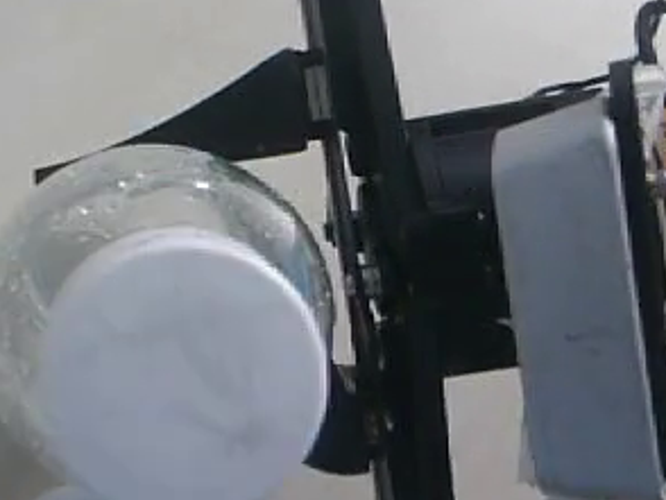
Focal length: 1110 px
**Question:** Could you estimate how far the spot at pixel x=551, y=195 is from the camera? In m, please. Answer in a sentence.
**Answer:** The photo places the spot at pixel x=551, y=195 at a depth of 0.214 m.

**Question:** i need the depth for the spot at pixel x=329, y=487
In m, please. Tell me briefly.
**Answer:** The depth of the spot at pixel x=329, y=487 is 0.386 m.

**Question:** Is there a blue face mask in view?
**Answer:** no

